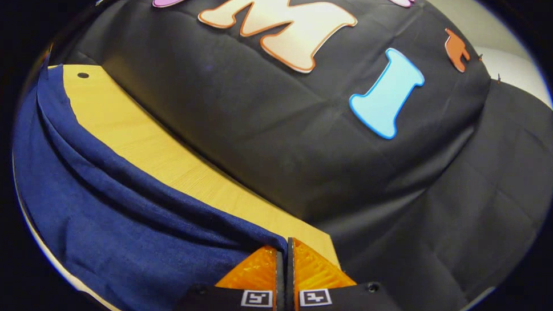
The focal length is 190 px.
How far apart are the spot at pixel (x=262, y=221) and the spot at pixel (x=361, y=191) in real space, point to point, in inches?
13.1

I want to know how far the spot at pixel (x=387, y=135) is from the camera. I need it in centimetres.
45.6

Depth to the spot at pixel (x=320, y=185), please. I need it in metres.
0.506

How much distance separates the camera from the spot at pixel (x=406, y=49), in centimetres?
38.0

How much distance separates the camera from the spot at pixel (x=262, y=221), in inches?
16.6

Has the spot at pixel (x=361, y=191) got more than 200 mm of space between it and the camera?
Yes

